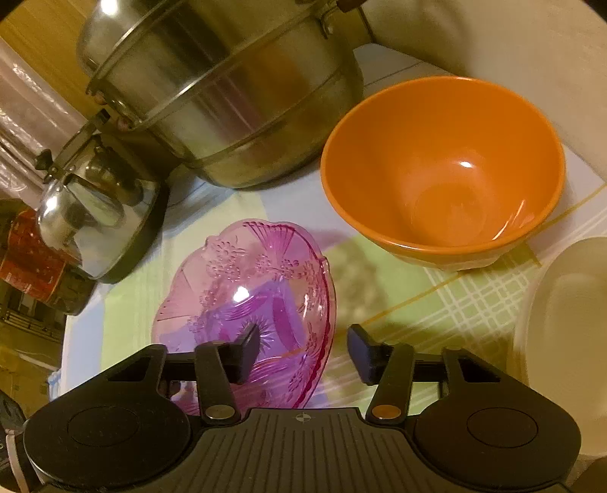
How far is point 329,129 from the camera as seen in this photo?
0.248 m

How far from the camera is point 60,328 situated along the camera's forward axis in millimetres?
412

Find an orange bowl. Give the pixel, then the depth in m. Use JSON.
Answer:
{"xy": [444, 167], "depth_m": 0.187}

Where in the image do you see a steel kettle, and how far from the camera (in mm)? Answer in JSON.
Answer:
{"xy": [95, 212], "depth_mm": 295}

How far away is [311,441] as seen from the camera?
0.048m

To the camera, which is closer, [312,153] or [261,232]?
[261,232]

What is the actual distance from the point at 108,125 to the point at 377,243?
432 mm

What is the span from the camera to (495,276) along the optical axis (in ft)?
0.492

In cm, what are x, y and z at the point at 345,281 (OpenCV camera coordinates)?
(3.2, 1.5, 20.6)

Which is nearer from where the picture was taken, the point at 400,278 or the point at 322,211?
the point at 400,278

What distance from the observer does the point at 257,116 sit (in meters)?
0.211

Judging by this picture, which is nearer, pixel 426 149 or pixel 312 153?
pixel 426 149

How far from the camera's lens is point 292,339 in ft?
0.642

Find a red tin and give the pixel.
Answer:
(34, 262)

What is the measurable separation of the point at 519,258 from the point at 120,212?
44.6 centimetres

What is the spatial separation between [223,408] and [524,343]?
12.2cm

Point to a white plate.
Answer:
[569, 334]

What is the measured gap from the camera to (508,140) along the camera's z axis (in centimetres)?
13.4

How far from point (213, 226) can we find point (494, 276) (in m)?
0.287

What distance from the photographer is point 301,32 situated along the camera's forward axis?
171 millimetres

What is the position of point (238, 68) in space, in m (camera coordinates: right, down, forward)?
(-0.046, -0.144, 0.172)
